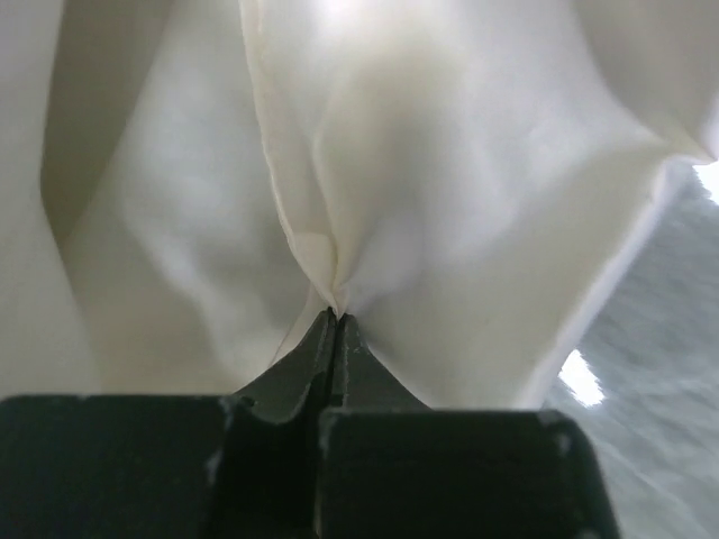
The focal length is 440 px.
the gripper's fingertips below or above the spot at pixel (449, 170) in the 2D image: below
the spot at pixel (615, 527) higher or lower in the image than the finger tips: lower
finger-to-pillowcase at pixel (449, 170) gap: 6.1 cm
